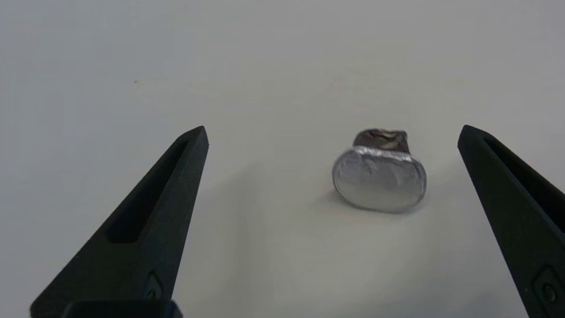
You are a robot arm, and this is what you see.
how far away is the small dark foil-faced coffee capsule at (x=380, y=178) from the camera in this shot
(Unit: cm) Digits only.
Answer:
13
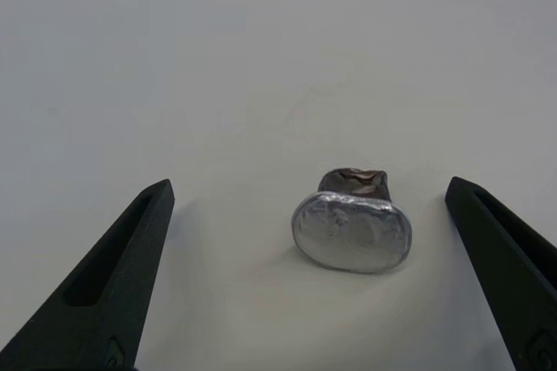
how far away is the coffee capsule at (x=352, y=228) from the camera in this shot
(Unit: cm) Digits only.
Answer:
11
